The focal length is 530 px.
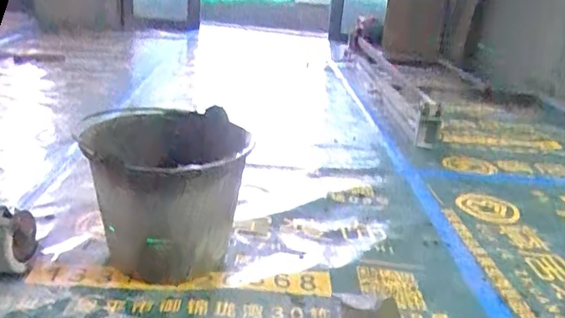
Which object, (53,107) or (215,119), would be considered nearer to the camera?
(215,119)

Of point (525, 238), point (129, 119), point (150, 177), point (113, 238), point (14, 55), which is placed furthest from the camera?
point (14, 55)

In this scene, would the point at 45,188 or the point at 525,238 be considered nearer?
the point at 525,238

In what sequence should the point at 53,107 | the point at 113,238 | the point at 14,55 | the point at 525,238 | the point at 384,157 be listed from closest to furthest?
1. the point at 113,238
2. the point at 525,238
3. the point at 384,157
4. the point at 53,107
5. the point at 14,55

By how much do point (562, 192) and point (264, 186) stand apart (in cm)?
88.0

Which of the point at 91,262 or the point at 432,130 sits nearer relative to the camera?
the point at 91,262

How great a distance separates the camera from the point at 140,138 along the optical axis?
102.7 cm

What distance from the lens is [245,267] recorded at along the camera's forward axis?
1.04 m

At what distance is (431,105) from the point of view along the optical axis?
6.128 feet

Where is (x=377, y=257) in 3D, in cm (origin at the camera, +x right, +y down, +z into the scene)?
(19.9, 20.7, 111.5)

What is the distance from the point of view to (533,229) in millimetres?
1336

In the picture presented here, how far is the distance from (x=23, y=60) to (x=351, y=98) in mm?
1511

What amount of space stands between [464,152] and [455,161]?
94mm

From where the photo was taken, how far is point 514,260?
3.804ft

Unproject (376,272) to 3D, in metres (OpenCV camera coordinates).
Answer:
(0.185, 0.223, 1.048)

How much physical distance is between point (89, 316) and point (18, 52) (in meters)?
2.04

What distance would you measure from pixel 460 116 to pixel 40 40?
1936 millimetres

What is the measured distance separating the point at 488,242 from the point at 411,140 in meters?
0.80

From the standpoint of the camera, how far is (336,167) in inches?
64.68

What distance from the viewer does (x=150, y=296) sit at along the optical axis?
0.92m

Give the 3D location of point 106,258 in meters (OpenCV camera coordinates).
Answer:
(-0.337, 0.191, 1.018)

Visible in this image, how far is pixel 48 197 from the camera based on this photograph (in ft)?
4.76

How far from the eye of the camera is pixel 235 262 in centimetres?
107.5
